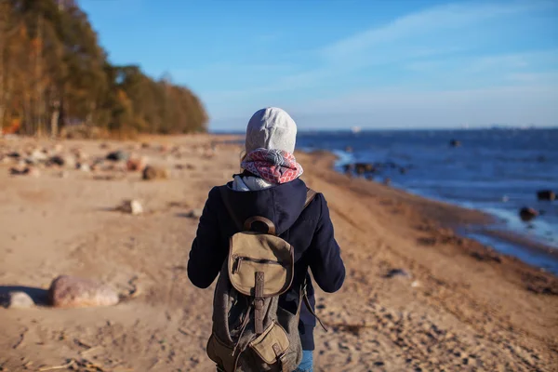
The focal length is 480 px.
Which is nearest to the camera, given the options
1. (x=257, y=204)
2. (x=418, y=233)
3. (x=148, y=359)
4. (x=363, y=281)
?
(x=257, y=204)

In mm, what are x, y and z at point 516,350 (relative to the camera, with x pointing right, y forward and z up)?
(2550, 5125, -1762)

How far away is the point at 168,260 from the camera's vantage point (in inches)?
291

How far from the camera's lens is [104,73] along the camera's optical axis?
1496 inches

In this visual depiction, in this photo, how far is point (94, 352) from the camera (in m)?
4.36

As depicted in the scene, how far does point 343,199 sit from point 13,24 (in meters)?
24.7

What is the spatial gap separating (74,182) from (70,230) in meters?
4.97

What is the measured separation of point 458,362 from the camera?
4.63 meters

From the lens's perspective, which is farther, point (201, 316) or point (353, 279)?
point (353, 279)

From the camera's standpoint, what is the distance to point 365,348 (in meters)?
4.81

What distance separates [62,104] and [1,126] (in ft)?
24.1

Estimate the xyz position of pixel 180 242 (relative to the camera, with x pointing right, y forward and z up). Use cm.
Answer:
(-172, 838, -99)

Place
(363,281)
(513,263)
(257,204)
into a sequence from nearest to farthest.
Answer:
(257,204) → (363,281) → (513,263)

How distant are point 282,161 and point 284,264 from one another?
437mm

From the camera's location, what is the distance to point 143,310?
5527mm

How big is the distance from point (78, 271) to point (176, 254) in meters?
1.56

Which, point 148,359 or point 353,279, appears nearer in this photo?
point 148,359

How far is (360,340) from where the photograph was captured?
498 cm

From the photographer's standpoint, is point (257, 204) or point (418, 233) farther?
point (418, 233)

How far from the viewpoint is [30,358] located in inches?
157

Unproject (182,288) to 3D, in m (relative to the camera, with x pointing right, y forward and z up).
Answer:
(-1.26, 6.26, -1.35)

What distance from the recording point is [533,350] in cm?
523

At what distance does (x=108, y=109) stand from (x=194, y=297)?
37.3 m
